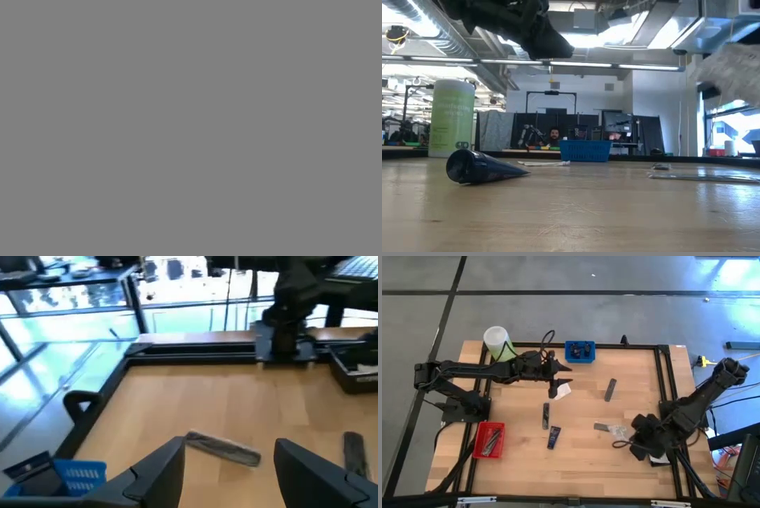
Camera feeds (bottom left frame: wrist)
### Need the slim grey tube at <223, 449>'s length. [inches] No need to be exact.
5 in

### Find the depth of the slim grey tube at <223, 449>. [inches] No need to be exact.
16 in

